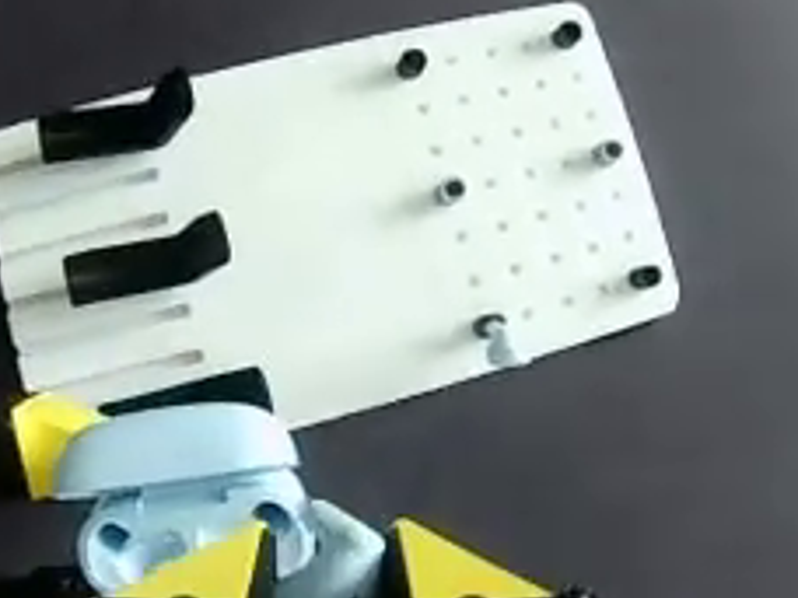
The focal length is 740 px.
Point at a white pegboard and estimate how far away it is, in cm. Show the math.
Position in the image: (351, 292)
Edges: (280, 60), (370, 405)
Apparent size = sqrt((370 - 280)**2 + (405 - 60)**2) = 357 px
True size ~ 15.7 cm
Depth = focal length * true size / apparent size = 740 * 15.7 / 357 = 32.5 cm
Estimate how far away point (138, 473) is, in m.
0.130
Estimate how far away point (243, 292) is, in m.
0.308
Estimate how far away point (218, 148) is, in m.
0.314
